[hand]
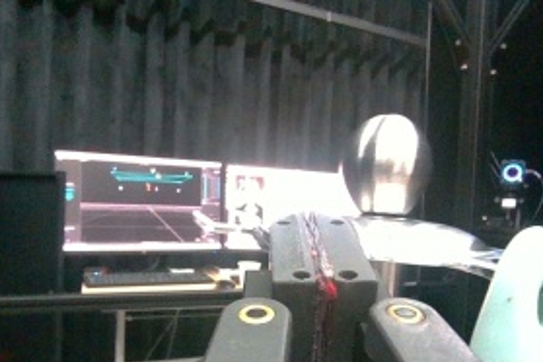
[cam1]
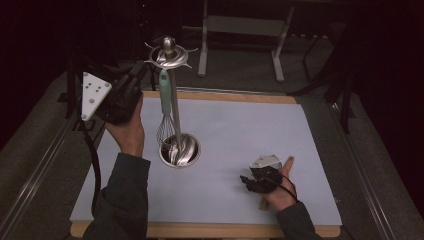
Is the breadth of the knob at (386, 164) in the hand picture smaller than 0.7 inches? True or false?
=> False.
